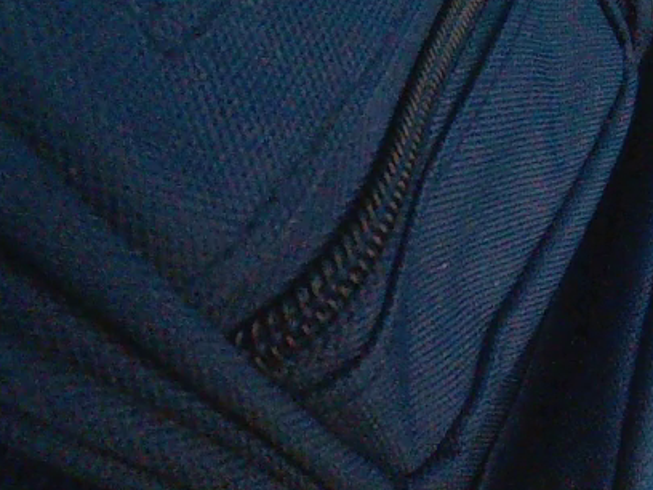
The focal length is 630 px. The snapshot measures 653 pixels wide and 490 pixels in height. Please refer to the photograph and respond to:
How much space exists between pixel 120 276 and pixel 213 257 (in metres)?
0.012

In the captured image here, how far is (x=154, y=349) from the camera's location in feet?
0.196

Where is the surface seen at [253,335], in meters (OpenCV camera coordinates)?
(-0.008, 0.011, 0.072)

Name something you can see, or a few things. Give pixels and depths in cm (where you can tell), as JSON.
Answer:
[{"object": "zipper", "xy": [394, 199]}, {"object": "student bag", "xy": [212, 213], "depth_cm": 6.9}]

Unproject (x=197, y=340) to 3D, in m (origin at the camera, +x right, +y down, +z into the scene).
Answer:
(-0.013, 0.010, 0.062)

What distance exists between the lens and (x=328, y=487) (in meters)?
0.071

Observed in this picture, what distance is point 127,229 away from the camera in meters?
0.063

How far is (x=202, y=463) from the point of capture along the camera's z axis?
6.3 cm

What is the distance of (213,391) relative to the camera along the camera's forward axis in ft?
0.204

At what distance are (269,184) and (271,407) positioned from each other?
2.6 cm

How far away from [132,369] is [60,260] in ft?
0.040

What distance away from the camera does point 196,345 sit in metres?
0.062

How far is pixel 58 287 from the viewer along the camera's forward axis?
0.058m

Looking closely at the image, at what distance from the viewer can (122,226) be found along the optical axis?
0.063 m
